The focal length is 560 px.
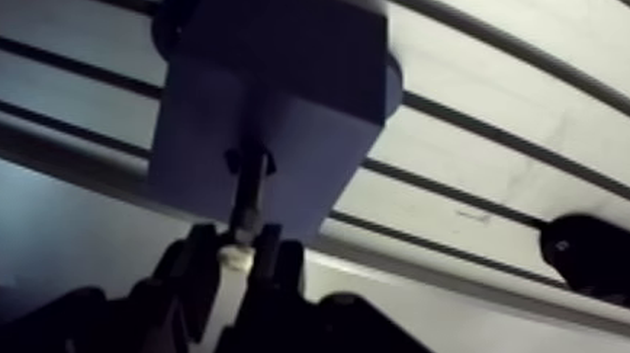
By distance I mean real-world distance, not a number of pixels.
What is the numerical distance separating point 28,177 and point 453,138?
257 millimetres

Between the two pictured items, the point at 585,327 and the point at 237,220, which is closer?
the point at 237,220

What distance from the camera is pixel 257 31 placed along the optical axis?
19.3 centimetres

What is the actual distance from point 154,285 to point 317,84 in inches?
3.48

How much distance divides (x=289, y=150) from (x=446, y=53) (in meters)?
0.092

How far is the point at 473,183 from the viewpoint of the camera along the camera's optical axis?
0.983 feet

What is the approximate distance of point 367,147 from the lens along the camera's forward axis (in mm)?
192

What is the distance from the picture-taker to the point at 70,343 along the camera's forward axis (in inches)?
4.57

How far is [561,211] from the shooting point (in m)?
0.309

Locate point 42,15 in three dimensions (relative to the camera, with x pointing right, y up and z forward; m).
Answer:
(-0.136, 0.081, 0.246)

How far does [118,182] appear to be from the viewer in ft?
1.070

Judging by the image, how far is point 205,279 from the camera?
0.518 ft

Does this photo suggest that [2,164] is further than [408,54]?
Yes

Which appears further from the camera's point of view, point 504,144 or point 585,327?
point 585,327

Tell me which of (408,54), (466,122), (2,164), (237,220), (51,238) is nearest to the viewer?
(237,220)

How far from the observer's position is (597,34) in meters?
0.219

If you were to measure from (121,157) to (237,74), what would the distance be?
0.170 meters

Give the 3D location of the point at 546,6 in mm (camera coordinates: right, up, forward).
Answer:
(97, 73, 213)

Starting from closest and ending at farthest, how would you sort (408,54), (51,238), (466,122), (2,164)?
(408,54) → (466,122) → (2,164) → (51,238)

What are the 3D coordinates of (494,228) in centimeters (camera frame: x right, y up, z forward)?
(11.0, -3.2, 32.8)

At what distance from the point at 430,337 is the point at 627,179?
8.04 inches

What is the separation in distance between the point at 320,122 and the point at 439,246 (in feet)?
0.646

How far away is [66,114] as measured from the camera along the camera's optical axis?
296 millimetres
